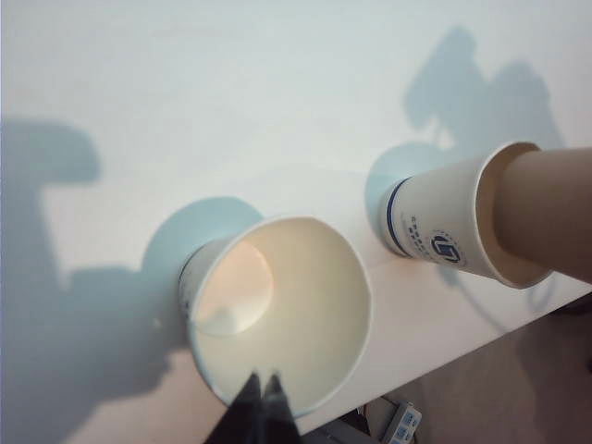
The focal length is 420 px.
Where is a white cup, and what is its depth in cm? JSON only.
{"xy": [274, 296], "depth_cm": 24.2}
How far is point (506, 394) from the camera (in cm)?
152.5
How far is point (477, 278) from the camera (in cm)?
31.9
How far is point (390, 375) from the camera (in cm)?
28.2
